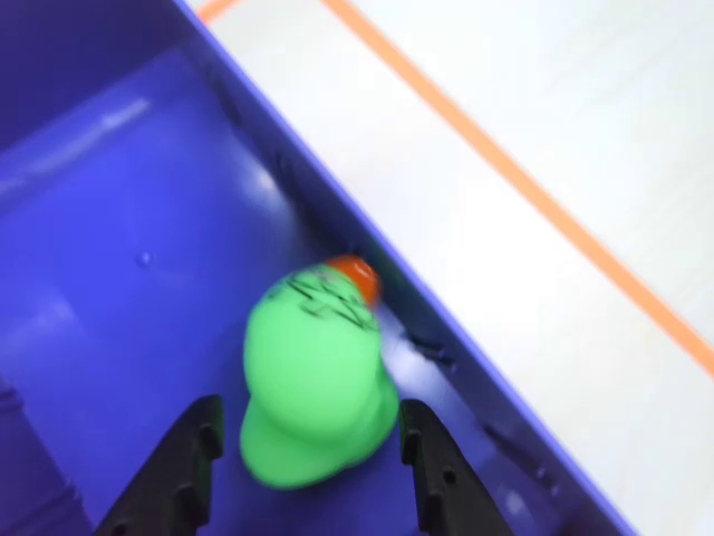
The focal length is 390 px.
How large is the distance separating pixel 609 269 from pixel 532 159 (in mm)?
63

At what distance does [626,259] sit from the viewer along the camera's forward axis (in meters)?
0.172

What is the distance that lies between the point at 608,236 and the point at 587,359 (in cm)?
6.0

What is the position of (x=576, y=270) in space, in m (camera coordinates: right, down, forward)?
(0.110, -0.010, 0.170)

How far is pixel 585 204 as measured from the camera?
0.181m

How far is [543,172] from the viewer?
0.612ft

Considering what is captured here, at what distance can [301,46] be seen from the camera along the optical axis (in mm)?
209

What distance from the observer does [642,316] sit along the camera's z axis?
16.3cm

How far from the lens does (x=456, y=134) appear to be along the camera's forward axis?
19.3 centimetres

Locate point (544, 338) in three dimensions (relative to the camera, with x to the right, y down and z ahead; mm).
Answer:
(90, 19, 160)

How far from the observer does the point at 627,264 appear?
17.2 cm

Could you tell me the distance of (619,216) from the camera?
179 millimetres

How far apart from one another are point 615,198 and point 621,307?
0.179 ft

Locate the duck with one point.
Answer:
(315,369)

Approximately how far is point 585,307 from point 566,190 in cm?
5.8
